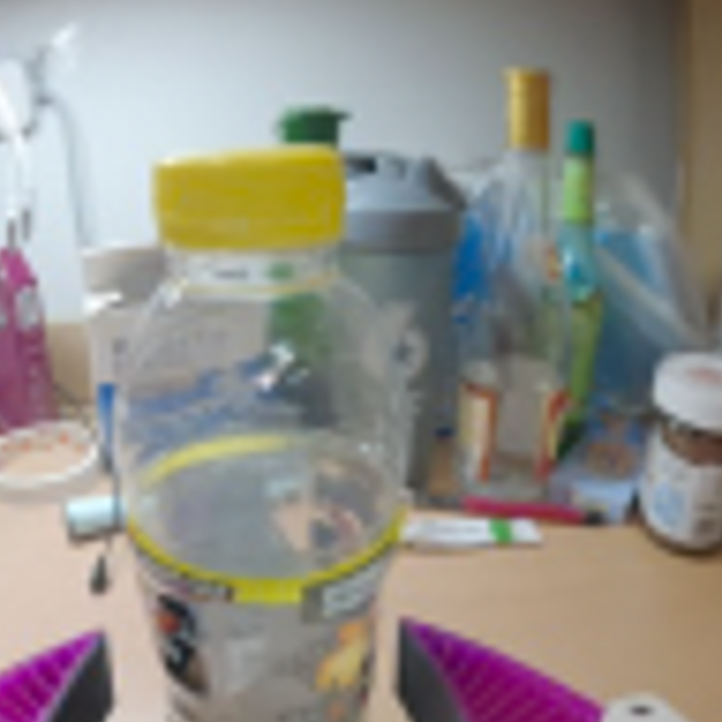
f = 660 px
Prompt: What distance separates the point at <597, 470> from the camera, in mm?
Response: roughly 472 millimeters

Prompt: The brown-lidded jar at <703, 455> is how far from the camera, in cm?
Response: roughly 36.4 centimeters

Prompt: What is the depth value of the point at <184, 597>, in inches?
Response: roughly 5.6 inches

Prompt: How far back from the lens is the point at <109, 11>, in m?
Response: roughly 0.563 meters

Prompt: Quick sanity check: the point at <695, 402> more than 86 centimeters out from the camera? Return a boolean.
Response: false

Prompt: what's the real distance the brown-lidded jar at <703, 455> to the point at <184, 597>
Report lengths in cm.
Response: roughly 33.8 centimeters

